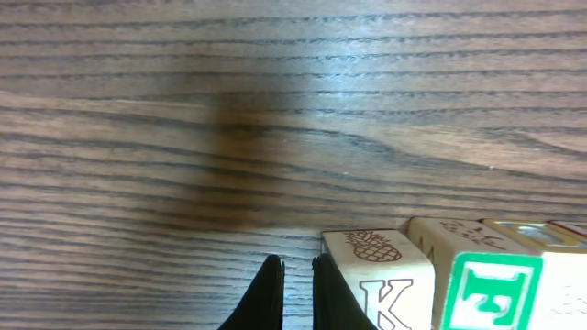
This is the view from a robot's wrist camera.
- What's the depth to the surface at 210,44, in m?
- 0.101m
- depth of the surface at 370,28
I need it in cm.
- 10.3cm
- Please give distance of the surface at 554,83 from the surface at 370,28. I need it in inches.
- 2.9in
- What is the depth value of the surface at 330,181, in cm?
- 11.2cm
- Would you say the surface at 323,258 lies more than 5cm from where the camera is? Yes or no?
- Yes
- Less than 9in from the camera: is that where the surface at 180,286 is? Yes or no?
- Yes
